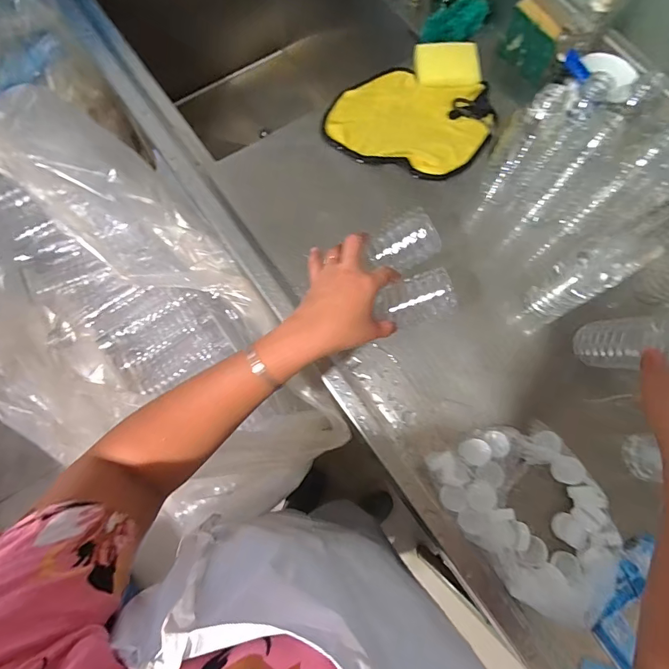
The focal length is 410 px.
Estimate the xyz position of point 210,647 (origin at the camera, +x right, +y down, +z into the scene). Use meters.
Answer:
(-0.060, 0.151, 0.196)

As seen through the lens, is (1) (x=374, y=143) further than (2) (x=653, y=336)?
Yes

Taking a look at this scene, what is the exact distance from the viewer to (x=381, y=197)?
2.109 feet

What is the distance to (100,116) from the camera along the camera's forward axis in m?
1.104

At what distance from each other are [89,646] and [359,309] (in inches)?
12.01

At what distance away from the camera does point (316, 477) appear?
1.408 metres

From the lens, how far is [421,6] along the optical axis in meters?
0.737

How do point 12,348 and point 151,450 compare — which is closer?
point 151,450

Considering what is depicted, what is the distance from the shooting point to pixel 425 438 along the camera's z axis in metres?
0.516

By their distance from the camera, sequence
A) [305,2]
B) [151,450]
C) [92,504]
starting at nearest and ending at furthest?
[92,504]
[151,450]
[305,2]

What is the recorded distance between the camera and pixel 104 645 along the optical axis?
19.3cm

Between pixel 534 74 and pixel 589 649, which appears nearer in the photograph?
pixel 589 649

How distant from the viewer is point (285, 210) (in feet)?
1.940

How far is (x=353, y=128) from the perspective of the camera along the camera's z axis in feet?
2.098

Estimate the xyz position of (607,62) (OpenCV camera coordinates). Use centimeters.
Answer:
(38.5, -38.4, 57.7)

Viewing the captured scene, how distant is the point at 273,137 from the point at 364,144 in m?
0.141

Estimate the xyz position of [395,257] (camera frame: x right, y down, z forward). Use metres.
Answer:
(0.071, -0.090, 0.477)

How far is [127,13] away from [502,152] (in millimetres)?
1301

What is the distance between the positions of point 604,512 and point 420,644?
12.89 inches

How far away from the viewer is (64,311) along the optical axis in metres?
0.646

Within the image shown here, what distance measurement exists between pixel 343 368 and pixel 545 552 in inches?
12.59

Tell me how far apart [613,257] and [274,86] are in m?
1.010

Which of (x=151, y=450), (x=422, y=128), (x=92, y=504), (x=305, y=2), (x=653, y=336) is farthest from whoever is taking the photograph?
(x=305, y=2)
